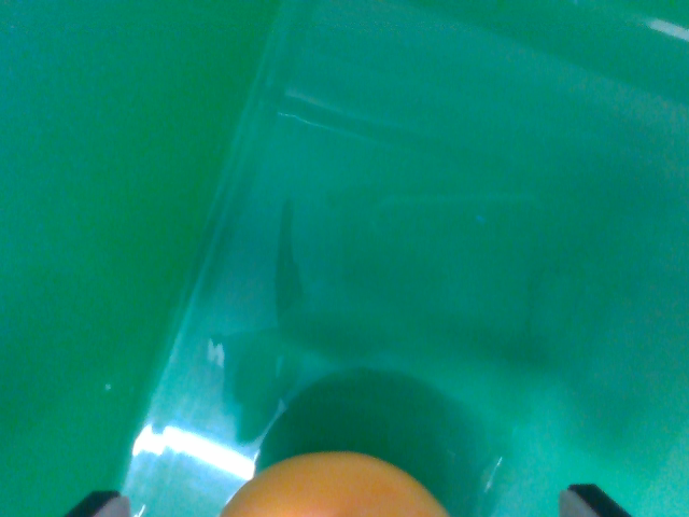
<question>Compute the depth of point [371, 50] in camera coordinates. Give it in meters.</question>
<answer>I'd say 0.172 m.</answer>
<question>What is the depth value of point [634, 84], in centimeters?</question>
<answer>About 16.9 cm.</answer>
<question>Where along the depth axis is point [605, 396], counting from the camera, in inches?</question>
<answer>6.9 in, roughly.</answer>
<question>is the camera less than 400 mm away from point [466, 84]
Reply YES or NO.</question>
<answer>YES</answer>
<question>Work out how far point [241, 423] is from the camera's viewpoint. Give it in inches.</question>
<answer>That's 7.2 in.</answer>
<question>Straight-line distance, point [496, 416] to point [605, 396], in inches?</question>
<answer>Close to 1.1 in.</answer>
